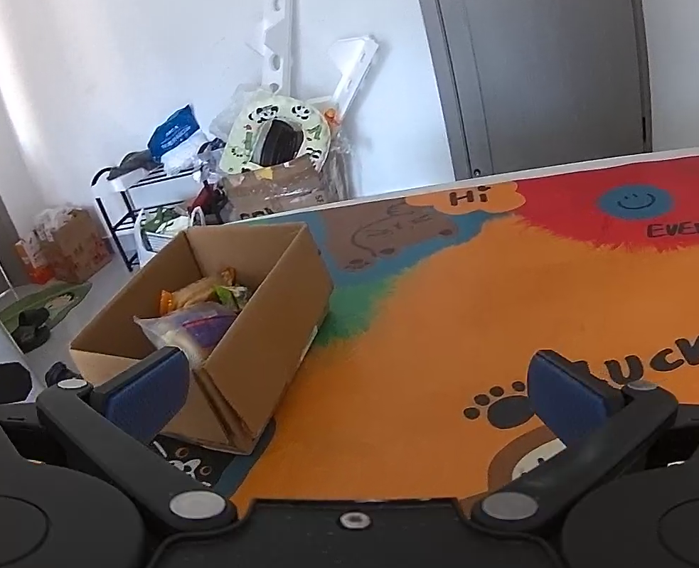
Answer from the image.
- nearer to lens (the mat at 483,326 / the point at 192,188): the mat at 483,326
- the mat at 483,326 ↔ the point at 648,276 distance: 0.17 m
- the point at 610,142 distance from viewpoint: 1.98 m
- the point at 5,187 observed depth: 2.50 m
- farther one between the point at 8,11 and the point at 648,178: the point at 8,11
